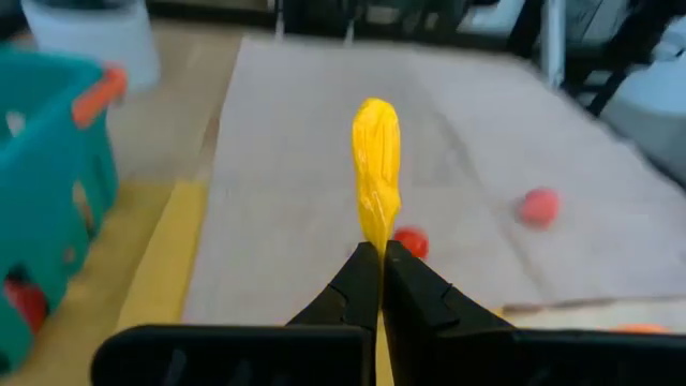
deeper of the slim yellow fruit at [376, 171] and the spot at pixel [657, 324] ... The spot at pixel [657, 324]
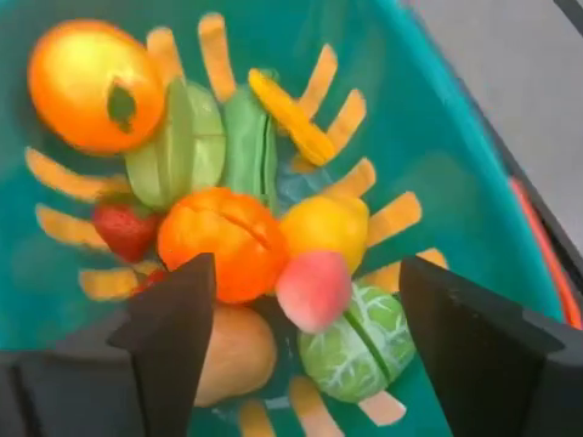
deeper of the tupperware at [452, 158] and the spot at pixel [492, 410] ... The tupperware at [452, 158]
